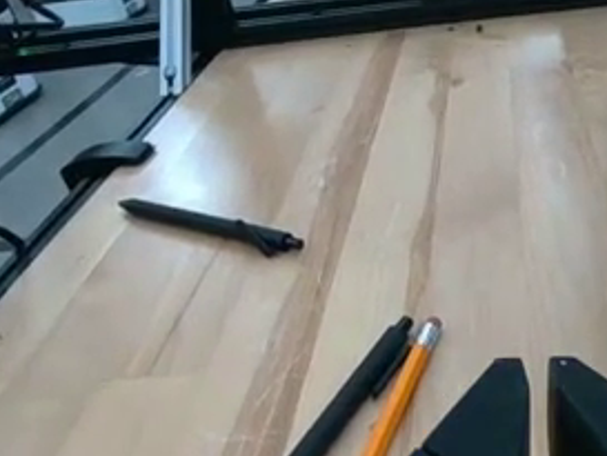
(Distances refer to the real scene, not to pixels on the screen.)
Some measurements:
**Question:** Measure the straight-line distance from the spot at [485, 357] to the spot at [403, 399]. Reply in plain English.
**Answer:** approx 4.0 cm

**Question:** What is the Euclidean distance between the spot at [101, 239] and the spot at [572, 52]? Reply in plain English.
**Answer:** They're about 36.9 cm apart.

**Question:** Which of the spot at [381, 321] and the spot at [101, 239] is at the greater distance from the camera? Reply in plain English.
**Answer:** The spot at [101, 239] is farther.

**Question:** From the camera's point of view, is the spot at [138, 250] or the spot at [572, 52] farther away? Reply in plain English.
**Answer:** The spot at [572, 52], by depth.

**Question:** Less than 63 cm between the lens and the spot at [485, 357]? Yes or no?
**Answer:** Yes.

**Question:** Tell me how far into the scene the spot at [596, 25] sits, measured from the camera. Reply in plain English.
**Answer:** Around 58.6 cm.

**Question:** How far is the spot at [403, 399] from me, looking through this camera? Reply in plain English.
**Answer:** 27.1 cm from the camera.

